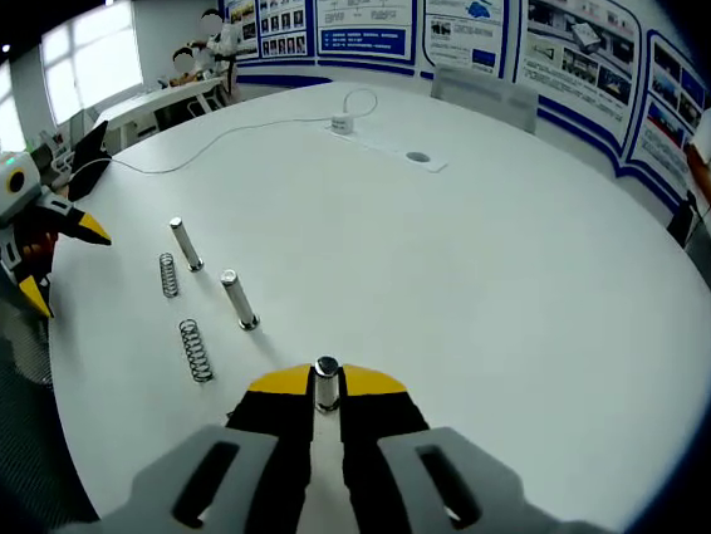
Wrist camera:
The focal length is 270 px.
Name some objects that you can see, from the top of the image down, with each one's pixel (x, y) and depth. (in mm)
- white chair: [514, 104], 705 mm
- white desk: [121, 116], 1361 mm
- white power adapter: [342, 123], 475 mm
- metal spring: [170, 284], 229 mm
- metal spring: [201, 370], 168 mm

